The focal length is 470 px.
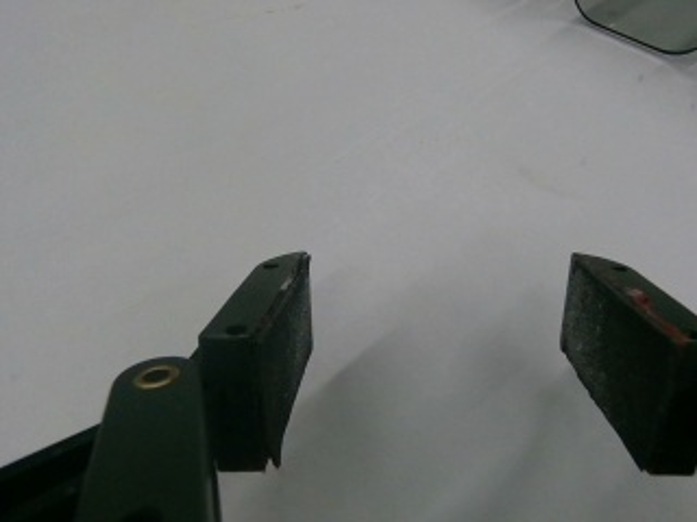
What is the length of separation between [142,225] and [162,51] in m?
0.10

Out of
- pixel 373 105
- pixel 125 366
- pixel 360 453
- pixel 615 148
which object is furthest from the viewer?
pixel 373 105

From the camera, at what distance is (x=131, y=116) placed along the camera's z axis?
19.3 centimetres

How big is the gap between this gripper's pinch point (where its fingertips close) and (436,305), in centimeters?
1.5

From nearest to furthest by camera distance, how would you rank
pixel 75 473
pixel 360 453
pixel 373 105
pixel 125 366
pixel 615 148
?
1. pixel 75 473
2. pixel 360 453
3. pixel 125 366
4. pixel 615 148
5. pixel 373 105

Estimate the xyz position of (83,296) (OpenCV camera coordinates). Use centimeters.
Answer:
(-7.6, 1.0, 14.4)

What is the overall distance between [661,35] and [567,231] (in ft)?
0.38

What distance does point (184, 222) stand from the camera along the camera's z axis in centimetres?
15.6

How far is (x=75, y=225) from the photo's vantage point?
0.16 m

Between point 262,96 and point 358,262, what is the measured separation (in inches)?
3.59

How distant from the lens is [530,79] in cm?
17.6

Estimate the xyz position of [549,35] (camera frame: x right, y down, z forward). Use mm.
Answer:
(85, -95, 192)

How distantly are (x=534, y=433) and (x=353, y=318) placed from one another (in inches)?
2.07

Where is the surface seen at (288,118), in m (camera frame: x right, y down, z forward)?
(-0.022, -0.054, 0.180)

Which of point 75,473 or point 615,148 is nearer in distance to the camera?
point 75,473

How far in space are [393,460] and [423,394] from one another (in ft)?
0.05

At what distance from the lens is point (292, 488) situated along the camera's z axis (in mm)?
105

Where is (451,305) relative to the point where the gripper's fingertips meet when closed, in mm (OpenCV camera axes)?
(8, 4, 13)

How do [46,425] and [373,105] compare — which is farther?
[373,105]

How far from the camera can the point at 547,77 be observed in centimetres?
17.6

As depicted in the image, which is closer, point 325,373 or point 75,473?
point 75,473

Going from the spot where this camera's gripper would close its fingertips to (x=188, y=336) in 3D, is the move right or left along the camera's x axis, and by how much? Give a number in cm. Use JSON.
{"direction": "left", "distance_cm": 6.3}

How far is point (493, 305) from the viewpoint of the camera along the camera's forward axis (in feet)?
0.40

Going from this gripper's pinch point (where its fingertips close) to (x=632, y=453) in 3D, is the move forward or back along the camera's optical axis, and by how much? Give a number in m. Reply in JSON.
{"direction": "back", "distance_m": 0.041}

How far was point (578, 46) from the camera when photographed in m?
0.18

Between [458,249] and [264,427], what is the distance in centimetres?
8.3

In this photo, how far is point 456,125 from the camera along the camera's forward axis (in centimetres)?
16.6
